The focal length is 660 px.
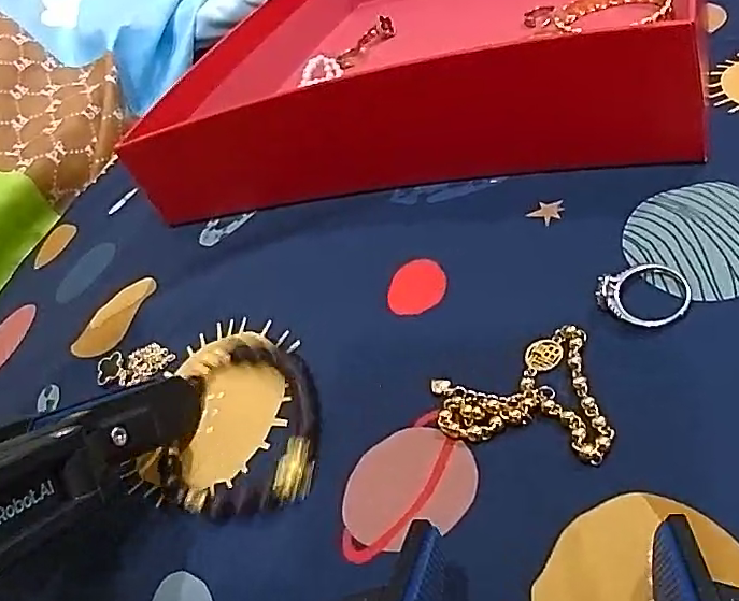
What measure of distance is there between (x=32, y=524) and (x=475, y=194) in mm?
167

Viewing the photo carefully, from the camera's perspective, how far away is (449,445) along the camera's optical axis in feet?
0.52

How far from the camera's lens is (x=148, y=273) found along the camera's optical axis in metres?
0.29

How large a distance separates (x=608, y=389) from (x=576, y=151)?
8.9 centimetres

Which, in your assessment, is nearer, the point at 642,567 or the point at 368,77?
the point at 642,567

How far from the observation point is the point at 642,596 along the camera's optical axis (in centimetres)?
11.2

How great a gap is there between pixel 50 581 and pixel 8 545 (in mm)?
76

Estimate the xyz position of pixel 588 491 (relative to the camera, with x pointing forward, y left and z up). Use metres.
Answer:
(0.134, -0.046, -0.041)

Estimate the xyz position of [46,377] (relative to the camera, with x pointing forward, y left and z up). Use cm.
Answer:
(27.8, 14.9, -3.0)

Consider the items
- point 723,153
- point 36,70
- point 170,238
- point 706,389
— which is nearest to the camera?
point 706,389

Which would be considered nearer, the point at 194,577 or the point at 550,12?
the point at 194,577

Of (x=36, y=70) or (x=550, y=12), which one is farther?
(x=36, y=70)

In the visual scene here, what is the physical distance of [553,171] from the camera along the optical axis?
0.21 m

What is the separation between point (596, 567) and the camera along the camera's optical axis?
0.397 feet

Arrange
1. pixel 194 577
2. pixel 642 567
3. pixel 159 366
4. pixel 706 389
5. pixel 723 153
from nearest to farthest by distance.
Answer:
pixel 642 567, pixel 706 389, pixel 194 577, pixel 723 153, pixel 159 366

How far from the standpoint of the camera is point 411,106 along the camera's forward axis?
0.21 meters

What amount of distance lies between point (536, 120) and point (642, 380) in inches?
3.71

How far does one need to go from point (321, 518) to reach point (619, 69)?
5.84 inches

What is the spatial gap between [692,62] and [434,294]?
102mm

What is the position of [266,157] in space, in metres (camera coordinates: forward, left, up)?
(0.256, 0.042, 0.056)

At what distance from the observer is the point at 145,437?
0.596 ft

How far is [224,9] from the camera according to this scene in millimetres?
498

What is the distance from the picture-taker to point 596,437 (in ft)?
0.47
